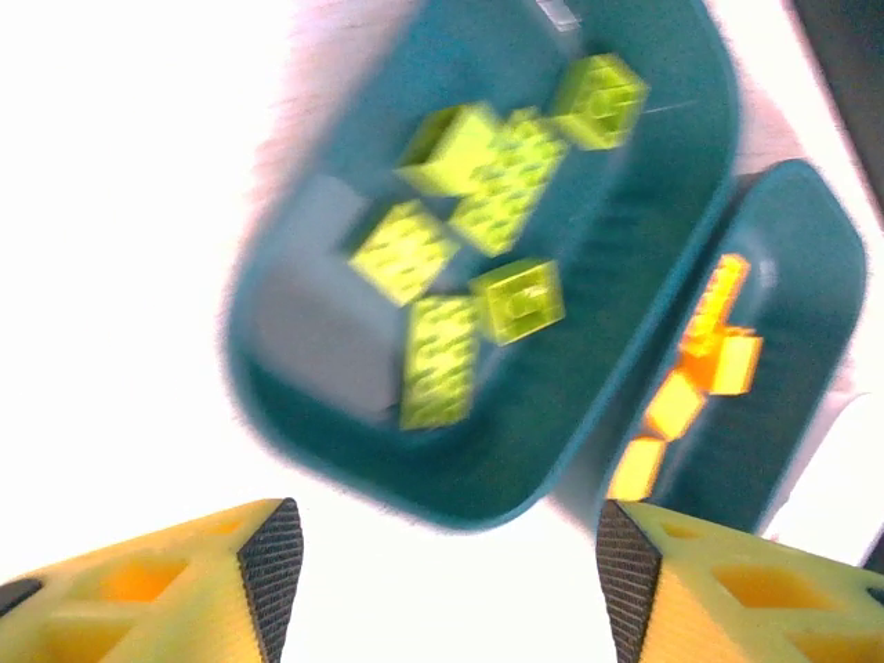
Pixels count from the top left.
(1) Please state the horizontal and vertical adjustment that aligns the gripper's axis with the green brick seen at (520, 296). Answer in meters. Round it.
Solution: 0.03 m right; 0.03 m down.
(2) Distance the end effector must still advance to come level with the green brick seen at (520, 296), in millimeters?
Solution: 175 mm.
